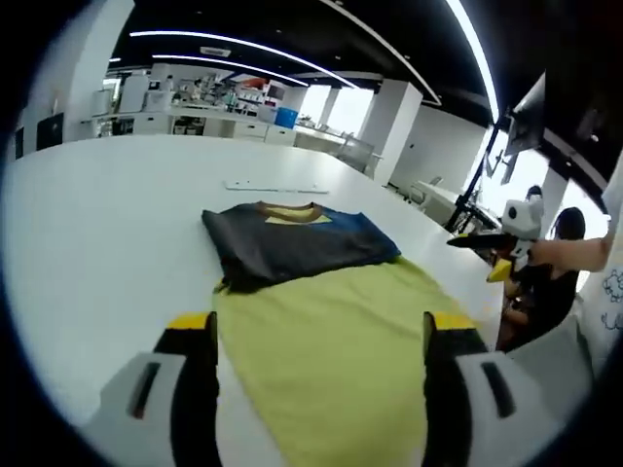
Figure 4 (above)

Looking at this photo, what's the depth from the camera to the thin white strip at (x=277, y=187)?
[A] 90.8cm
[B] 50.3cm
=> B
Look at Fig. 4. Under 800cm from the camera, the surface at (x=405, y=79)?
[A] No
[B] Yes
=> B
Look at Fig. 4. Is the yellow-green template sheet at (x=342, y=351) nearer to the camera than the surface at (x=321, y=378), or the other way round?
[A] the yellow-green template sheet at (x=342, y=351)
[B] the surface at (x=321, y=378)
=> B
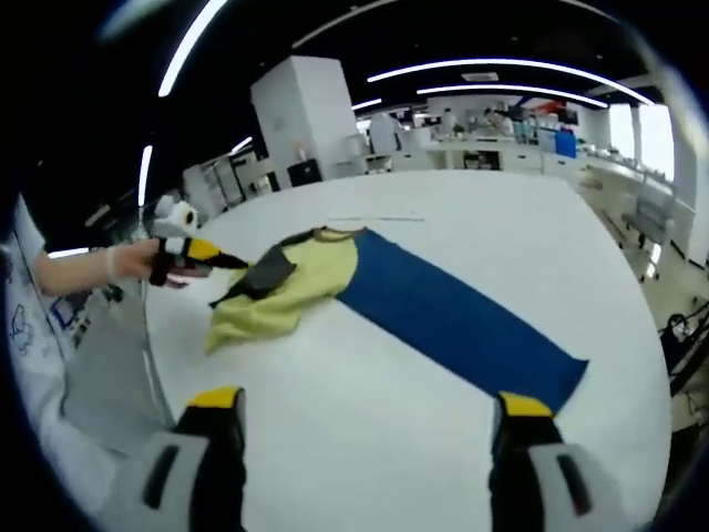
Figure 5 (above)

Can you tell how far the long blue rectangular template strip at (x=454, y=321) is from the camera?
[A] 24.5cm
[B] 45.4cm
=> A
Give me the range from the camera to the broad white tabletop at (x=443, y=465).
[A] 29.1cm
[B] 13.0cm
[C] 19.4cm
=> B
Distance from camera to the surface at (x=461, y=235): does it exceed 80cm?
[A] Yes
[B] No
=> B
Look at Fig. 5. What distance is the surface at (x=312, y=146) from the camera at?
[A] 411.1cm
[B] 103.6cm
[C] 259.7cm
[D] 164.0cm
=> C
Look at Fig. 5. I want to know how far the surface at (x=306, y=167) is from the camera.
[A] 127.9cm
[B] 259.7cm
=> B
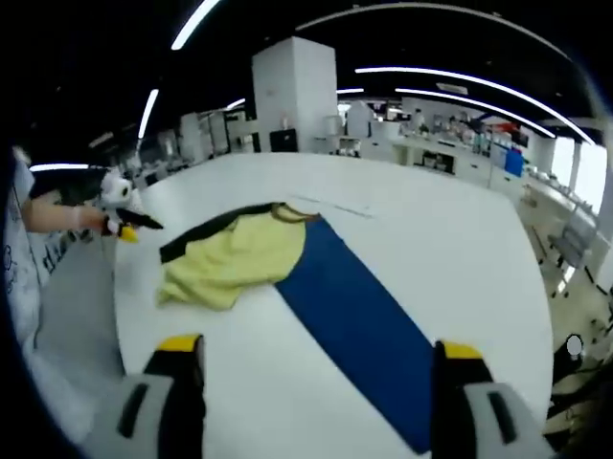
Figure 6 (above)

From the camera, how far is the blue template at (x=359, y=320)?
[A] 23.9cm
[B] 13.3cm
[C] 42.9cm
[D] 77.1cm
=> A
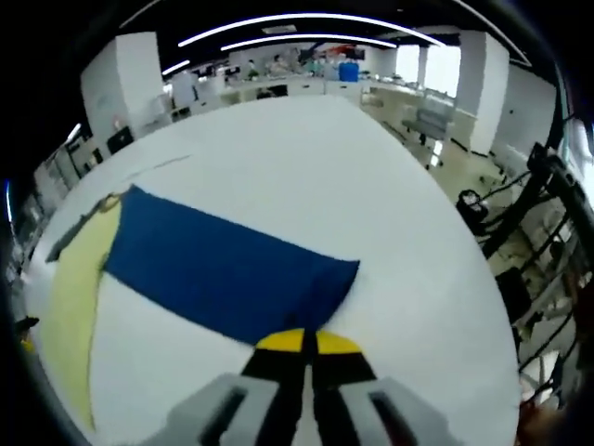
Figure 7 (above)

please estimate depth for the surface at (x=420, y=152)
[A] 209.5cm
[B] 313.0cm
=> A
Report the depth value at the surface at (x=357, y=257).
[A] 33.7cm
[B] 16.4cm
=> B
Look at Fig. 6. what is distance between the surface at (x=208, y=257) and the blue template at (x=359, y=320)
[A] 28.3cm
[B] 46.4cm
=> A
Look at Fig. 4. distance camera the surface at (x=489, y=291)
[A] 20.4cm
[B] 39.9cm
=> B
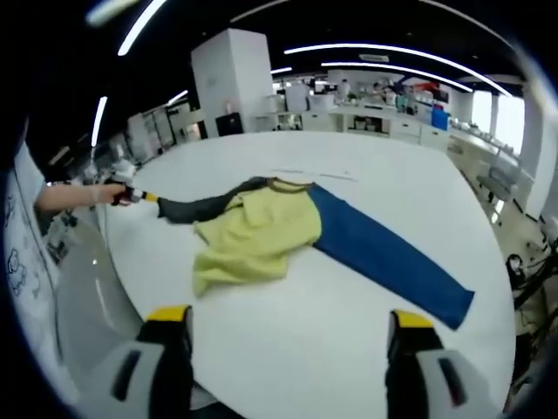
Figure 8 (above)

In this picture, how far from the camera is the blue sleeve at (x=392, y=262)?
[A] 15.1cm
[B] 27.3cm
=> B
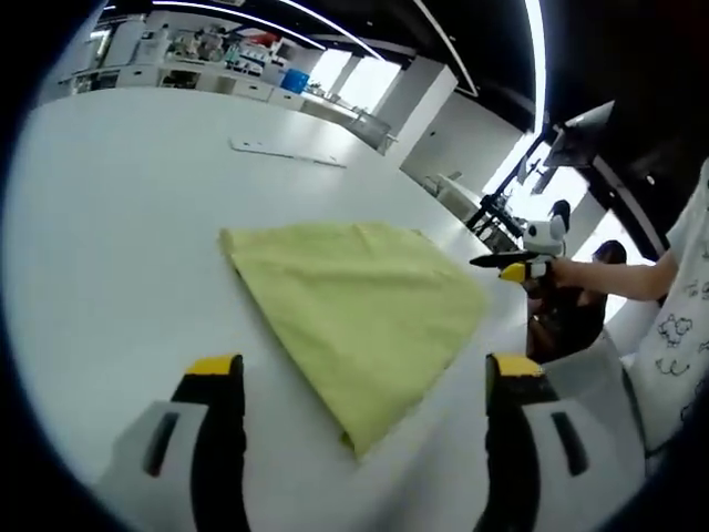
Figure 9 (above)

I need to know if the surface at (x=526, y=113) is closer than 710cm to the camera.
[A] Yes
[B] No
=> A
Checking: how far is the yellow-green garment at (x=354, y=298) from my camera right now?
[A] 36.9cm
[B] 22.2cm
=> B
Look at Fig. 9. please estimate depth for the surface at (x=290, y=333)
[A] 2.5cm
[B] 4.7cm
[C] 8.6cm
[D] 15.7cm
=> D
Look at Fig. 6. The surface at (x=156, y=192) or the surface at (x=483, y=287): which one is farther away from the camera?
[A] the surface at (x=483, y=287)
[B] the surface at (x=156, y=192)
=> B
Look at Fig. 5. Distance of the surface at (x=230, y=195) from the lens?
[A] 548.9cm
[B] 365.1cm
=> A
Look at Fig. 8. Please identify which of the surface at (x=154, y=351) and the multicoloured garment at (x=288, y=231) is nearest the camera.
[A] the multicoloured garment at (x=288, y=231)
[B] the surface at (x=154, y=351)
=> B
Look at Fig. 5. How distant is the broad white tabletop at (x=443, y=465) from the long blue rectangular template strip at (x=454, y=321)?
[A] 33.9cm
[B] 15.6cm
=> B
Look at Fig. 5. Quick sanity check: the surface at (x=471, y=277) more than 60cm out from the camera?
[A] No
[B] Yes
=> A
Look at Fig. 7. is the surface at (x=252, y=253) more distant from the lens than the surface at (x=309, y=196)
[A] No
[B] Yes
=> A
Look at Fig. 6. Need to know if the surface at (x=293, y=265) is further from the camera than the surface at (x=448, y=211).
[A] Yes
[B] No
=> B
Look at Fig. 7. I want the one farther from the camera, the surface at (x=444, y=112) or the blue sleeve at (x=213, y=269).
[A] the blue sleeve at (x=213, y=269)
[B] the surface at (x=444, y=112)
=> B
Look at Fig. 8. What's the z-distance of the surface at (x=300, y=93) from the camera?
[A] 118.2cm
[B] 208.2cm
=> B
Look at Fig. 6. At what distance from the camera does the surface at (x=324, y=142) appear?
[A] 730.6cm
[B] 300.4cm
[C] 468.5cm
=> B
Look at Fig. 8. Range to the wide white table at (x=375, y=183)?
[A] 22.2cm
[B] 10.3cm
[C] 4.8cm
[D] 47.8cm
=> D
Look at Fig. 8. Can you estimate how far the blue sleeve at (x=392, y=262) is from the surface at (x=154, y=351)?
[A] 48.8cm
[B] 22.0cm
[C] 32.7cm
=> C
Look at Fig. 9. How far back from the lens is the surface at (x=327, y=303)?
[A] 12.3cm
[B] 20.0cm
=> B
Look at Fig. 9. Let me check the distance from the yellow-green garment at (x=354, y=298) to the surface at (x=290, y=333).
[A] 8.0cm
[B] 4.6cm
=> A
